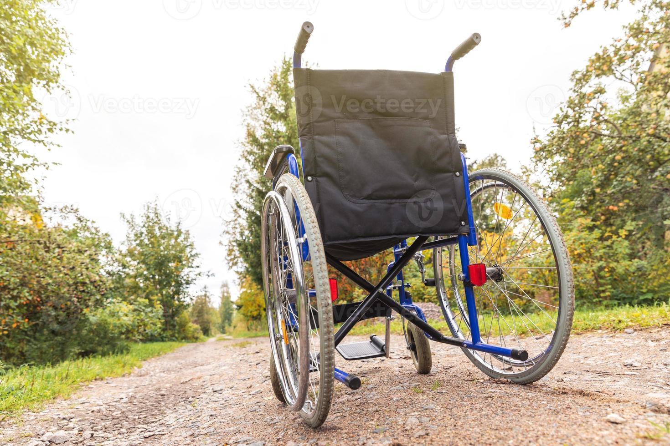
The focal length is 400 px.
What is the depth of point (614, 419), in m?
1.214
